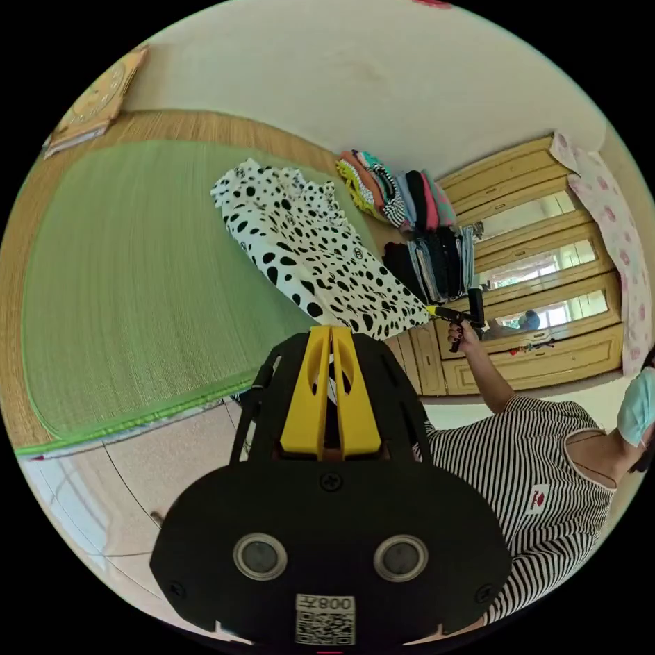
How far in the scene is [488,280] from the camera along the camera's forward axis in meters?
1.194

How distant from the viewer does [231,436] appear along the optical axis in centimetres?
77.9

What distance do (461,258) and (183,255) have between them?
126.8cm

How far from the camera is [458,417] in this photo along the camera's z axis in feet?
4.626

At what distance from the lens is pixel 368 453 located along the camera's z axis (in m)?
0.060

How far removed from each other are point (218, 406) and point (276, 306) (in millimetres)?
657

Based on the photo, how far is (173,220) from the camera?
0.315 m

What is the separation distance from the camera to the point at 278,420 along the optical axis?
6.8cm

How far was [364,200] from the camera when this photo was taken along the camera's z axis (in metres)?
0.791

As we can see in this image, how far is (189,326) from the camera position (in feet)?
1.014

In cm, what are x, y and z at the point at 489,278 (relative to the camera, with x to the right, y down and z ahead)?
(126.1, -39.4, 118.7)

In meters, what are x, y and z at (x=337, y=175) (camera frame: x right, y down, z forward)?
(0.048, -0.758, 0.806)

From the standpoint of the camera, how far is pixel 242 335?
1.226ft

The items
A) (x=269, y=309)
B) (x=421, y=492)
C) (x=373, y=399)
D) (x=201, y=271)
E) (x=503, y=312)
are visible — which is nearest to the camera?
(x=421, y=492)

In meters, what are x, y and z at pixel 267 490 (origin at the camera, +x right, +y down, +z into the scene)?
(-0.018, 0.046, 0.043)

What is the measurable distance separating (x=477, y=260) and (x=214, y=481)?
1.765m

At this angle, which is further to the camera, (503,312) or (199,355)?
(503,312)

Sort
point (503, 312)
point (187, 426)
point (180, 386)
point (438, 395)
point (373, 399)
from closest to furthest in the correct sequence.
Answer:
point (373, 399)
point (180, 386)
point (187, 426)
point (503, 312)
point (438, 395)

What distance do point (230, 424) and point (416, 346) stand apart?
1625mm

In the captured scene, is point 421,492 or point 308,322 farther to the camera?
point 308,322

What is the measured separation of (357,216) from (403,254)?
1.130 ft

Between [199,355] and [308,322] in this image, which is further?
[308,322]

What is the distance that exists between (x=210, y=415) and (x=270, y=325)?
659 mm
